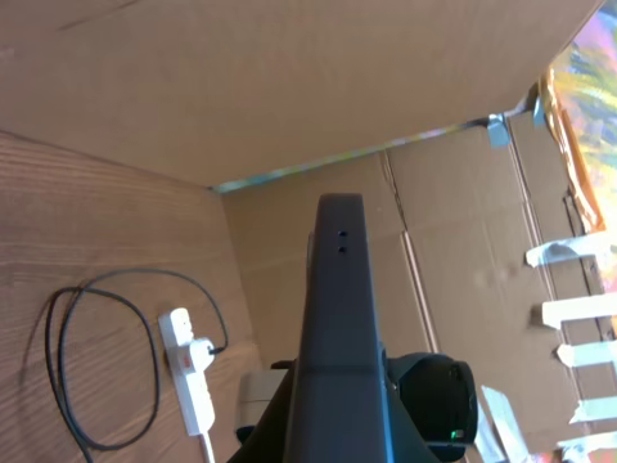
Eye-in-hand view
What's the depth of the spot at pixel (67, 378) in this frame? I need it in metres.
0.501m

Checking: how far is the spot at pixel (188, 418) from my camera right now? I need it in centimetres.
69.8cm

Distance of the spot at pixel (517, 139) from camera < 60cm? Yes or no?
no

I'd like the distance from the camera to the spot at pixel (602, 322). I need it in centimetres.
92.4cm

